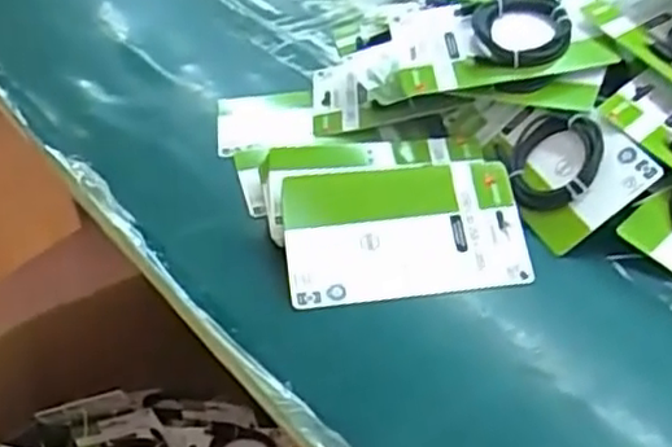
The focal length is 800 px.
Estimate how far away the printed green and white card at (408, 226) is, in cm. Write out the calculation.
Endpoints: (284, 244), (521, 220)
Real span ≈ 18.7 cm
Apparent span = √((521 - 284)² + (244 - 220)²) = 238 px
Distance = focal length · real span / apparent span = 800 · 18.7 / 238 = 62.9 cm
